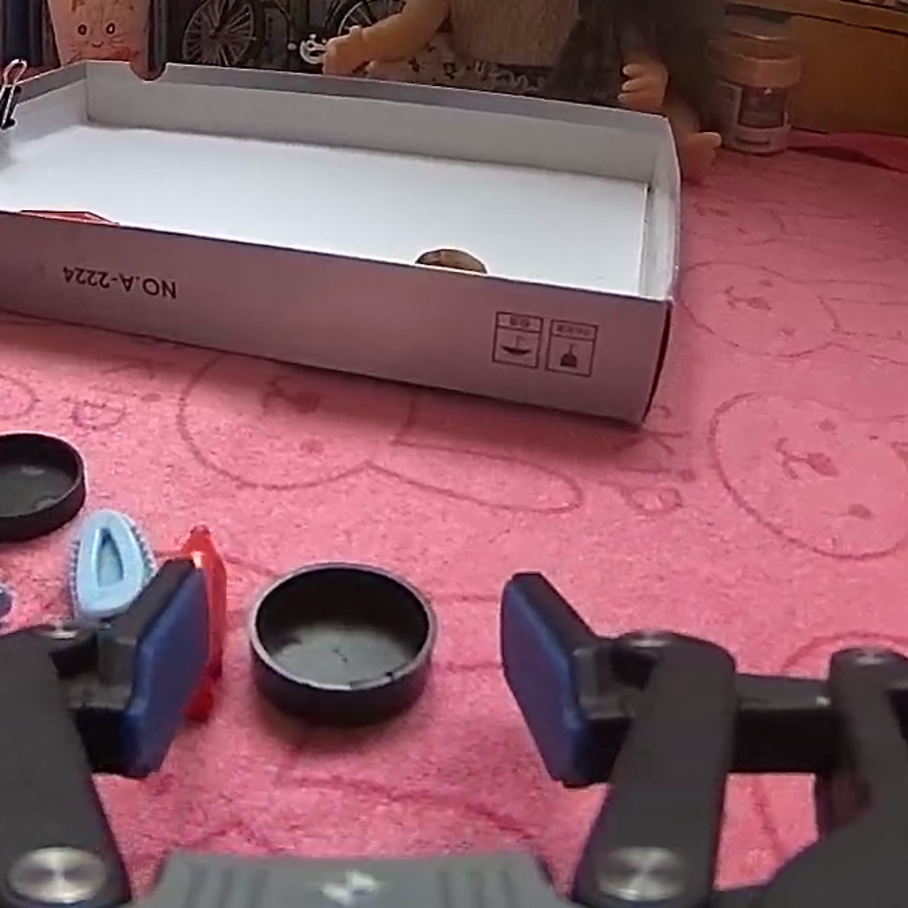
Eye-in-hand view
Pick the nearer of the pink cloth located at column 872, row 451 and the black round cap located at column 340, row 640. The black round cap.
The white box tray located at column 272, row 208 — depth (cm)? About 40 cm.
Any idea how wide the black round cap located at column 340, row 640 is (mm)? About 33 mm.
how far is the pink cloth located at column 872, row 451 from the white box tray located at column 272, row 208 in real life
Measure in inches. About 10 in.
